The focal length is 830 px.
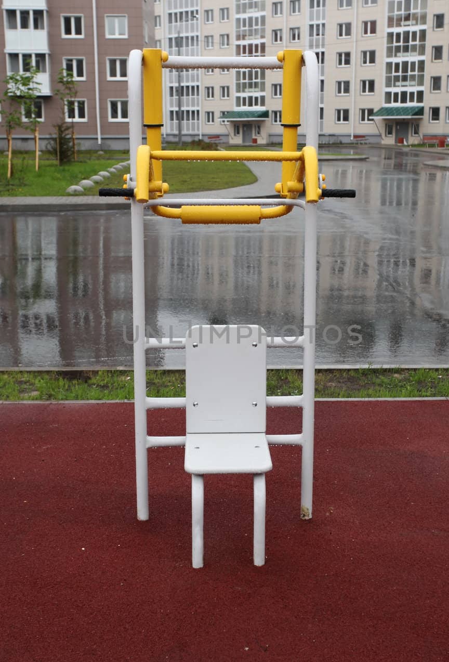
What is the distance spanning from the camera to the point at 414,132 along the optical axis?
2899 inches

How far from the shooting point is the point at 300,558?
156 inches

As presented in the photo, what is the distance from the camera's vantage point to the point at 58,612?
351 cm

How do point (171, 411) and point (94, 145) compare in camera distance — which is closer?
point (171, 411)

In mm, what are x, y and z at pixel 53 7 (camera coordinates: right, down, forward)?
(-10354, -19612, 50449)

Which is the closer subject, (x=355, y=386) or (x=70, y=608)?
(x=70, y=608)

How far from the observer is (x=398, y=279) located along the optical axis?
11425mm

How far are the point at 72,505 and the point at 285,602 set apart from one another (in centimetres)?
148

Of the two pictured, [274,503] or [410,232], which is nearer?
[274,503]

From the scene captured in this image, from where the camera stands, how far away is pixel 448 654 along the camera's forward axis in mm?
3217

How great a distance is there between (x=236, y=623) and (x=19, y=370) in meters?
4.09

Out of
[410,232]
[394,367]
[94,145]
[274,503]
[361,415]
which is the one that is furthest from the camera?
[94,145]

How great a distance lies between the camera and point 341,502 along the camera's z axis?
458 cm

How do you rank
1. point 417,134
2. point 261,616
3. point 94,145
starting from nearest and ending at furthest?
point 261,616 < point 94,145 < point 417,134

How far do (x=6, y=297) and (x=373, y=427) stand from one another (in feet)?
19.7

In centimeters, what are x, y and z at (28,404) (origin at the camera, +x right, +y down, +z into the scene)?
(-145, 54, 615)

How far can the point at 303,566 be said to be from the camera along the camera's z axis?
3.90 m

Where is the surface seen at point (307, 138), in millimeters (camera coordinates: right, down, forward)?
(416, -964, 4142)

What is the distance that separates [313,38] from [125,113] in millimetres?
34560

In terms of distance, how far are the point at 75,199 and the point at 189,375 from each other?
1809cm

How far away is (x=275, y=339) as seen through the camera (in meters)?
4.44

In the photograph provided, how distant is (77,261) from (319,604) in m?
10.2

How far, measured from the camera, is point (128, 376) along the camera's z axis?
22.5ft
